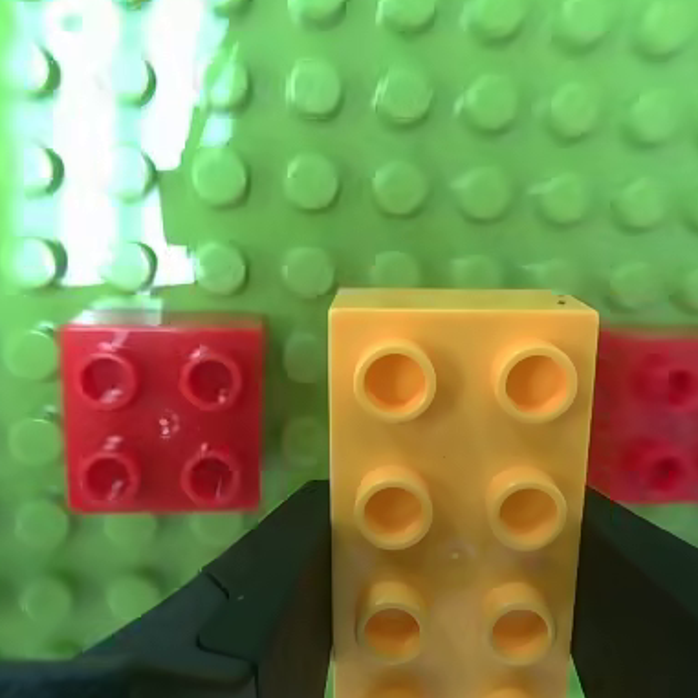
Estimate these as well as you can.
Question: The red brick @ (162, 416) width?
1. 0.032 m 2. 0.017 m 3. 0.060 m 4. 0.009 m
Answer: 1.

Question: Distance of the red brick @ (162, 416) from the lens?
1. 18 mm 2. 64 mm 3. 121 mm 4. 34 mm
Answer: 3.

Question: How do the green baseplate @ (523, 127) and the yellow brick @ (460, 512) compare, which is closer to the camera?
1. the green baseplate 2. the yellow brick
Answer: 2.

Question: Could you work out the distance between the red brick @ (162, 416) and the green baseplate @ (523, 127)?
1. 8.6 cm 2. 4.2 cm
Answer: 1.

